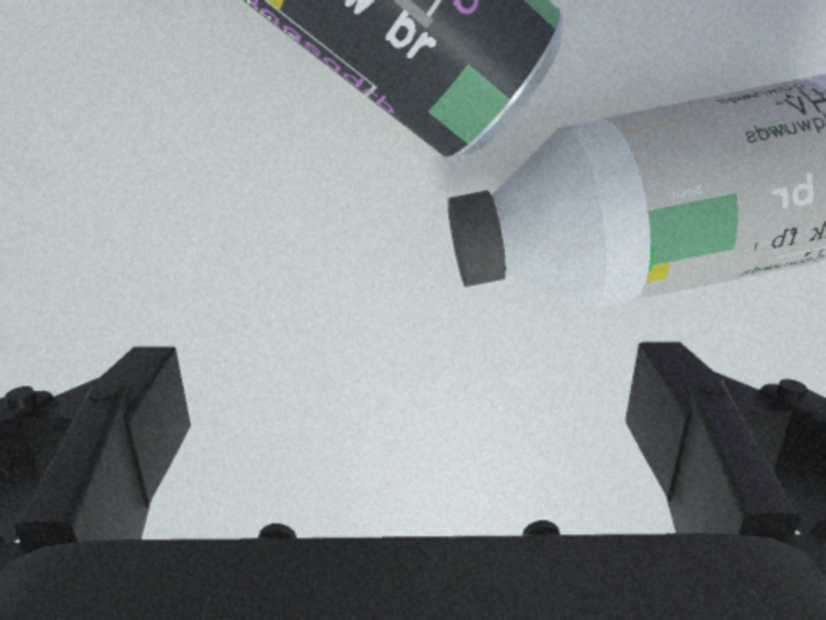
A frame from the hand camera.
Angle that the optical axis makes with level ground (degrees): 65
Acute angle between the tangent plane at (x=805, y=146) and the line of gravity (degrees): 57
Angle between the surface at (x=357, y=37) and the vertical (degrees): 56
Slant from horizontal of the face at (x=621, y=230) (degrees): 9
